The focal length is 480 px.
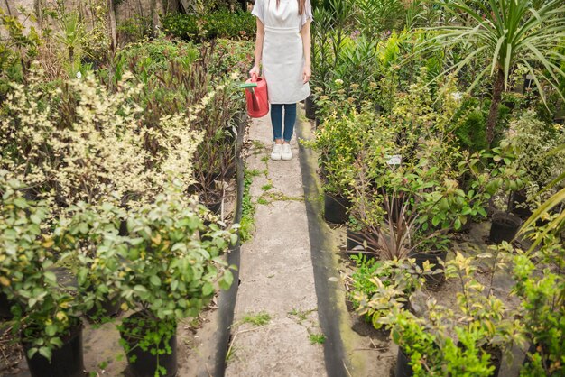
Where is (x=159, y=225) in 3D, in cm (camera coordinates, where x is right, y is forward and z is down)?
(-54, 210, 16)

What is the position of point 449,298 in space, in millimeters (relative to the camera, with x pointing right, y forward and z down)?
(1094, 3127, 722)

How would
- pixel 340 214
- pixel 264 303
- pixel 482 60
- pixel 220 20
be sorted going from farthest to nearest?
pixel 220 20
pixel 482 60
pixel 340 214
pixel 264 303

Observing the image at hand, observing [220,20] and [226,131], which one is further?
[220,20]

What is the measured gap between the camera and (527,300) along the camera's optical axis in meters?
2.25

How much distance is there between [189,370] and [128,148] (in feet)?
4.18

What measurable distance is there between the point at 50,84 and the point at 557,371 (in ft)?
14.0

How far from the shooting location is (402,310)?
7.32ft

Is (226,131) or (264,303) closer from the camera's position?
(264,303)

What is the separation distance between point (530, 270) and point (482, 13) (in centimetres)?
596

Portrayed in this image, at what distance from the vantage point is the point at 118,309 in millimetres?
2953

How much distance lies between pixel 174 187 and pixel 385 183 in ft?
6.68

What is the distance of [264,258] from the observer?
3.48m

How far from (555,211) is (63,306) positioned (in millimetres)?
3605

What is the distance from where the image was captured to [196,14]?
9992 mm

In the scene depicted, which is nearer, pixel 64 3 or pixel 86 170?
pixel 86 170

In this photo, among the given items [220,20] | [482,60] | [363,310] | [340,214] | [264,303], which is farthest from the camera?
[220,20]

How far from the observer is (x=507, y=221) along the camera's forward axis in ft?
12.1

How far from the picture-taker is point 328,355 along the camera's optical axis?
8.70 ft

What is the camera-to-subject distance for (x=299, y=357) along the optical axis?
2.65 metres

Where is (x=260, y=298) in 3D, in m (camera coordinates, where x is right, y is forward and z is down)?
(-0.14, 3.10, 0.71)

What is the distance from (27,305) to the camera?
229cm

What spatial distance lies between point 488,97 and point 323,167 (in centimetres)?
188
